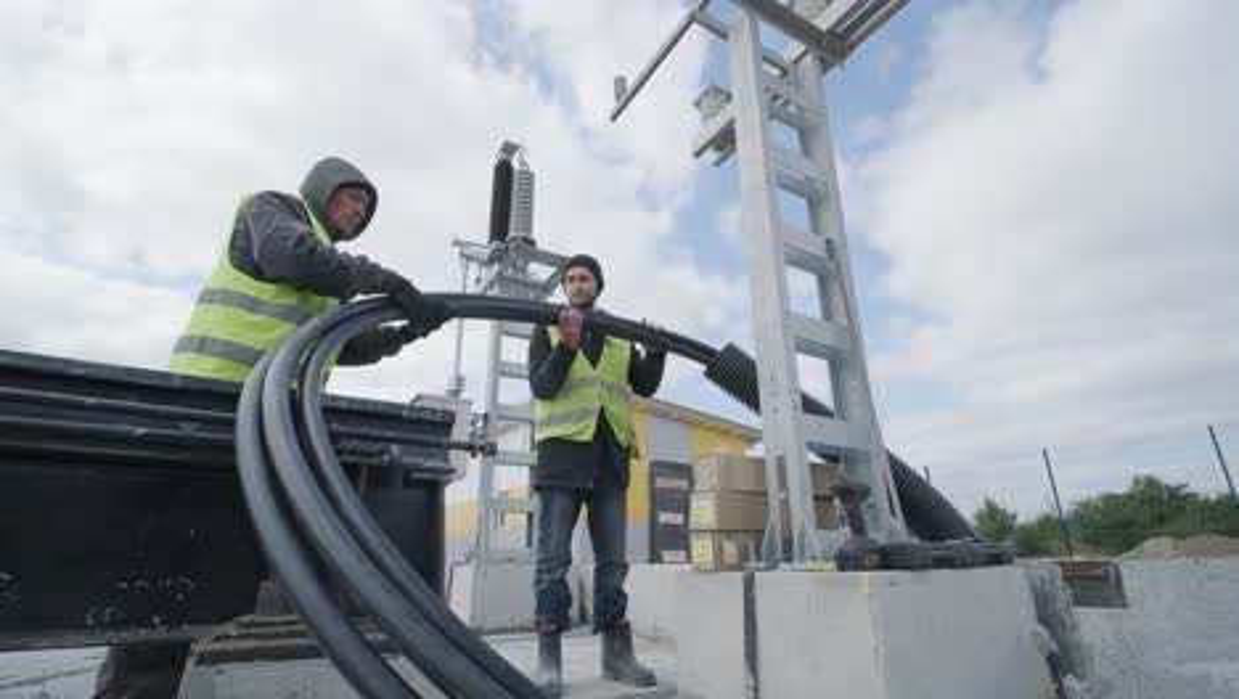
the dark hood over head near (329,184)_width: 0.9 feet.
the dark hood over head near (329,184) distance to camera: 7.8 feet.
